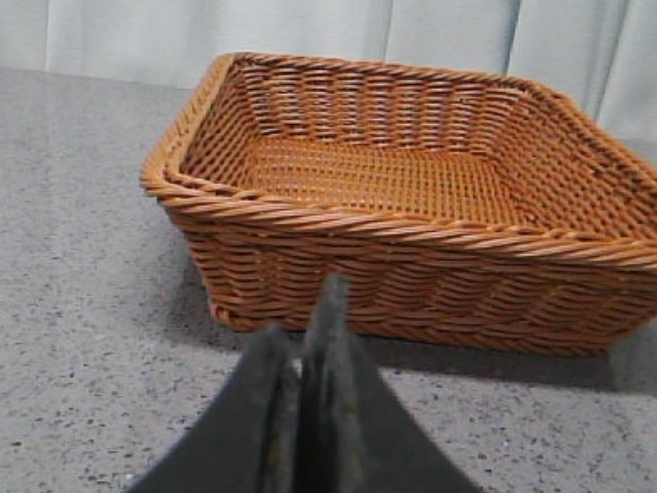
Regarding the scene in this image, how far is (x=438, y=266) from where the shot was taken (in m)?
0.31

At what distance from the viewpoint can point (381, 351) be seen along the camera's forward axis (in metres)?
0.34

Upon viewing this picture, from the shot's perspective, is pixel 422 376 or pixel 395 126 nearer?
pixel 422 376

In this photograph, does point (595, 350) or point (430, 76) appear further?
point (430, 76)

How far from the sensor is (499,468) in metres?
0.28

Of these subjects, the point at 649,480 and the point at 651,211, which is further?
the point at 651,211

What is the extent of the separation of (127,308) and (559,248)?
0.587 ft

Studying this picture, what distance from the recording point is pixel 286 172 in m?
0.52

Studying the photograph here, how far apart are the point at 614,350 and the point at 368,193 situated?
0.18 metres

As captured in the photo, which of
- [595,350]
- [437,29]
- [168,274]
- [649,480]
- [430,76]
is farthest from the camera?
[437,29]

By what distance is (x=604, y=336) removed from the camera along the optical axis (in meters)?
0.35

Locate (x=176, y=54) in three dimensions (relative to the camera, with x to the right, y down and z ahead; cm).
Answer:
(-14.3, -18.1, 76.1)

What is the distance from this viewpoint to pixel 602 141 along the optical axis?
46.1 centimetres

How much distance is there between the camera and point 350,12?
0.74 metres

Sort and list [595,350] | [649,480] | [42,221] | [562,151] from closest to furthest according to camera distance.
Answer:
[649,480] < [595,350] < [42,221] < [562,151]

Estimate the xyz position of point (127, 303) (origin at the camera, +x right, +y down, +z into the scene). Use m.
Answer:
(-0.087, 0.025, 0.356)

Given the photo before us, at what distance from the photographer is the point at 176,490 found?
0.07 m

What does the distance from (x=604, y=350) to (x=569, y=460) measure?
88 millimetres

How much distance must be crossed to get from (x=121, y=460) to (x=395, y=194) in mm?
279

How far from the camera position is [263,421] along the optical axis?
0.281 feet

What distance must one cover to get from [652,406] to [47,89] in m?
0.57

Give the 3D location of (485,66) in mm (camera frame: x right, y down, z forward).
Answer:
(147, -170, 765)

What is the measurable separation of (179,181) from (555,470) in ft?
0.55
